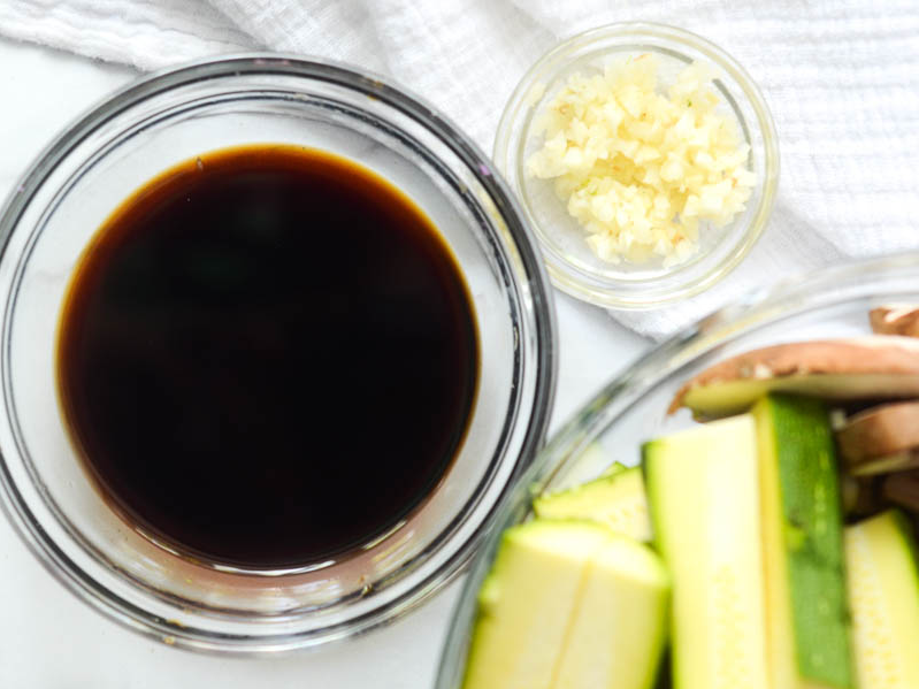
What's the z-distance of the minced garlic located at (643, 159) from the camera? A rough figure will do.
14 inches
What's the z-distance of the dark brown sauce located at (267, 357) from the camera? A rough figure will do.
13 inches
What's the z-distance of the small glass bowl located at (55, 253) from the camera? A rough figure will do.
13 inches
